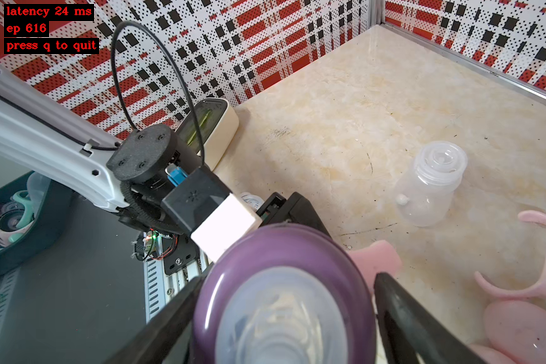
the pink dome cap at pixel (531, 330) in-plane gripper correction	267 mm to the right and 160 mm down
